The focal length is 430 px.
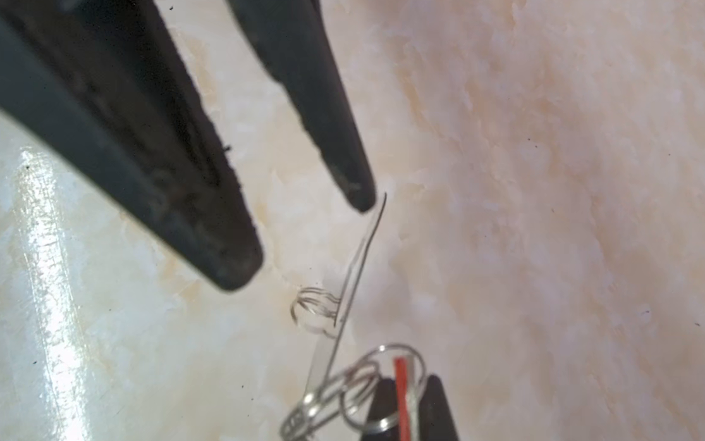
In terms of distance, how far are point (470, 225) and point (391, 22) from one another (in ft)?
0.522

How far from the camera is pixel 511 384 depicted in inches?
11.51

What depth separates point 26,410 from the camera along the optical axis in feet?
0.853

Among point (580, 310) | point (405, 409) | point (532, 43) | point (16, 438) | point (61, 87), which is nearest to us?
point (61, 87)

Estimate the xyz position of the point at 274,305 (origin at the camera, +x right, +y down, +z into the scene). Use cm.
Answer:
(-4.6, 4.7, 28.1)

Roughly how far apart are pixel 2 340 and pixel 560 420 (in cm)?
33.6

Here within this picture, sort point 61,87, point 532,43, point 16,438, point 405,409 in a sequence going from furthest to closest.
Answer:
1. point 532,43
2. point 16,438
3. point 405,409
4. point 61,87

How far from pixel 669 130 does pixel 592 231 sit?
127mm

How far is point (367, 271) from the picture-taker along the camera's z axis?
0.290 m

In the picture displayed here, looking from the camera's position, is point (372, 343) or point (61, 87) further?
point (372, 343)

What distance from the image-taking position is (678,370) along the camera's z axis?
0.309 m

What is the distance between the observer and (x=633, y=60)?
34.3cm

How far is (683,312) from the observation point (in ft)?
1.038

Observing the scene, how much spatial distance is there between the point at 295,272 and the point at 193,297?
0.060 m

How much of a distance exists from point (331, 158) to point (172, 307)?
0.773ft

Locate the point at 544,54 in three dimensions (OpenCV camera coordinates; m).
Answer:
(0.164, -0.132, 0.331)

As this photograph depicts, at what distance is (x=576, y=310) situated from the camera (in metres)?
0.305

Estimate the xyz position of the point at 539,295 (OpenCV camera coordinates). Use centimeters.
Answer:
(13.7, 5.0, 30.3)

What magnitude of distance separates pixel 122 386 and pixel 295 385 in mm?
93

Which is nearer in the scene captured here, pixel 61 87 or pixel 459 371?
pixel 61 87

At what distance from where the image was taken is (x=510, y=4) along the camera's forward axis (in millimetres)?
334

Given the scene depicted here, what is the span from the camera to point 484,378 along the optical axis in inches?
11.44
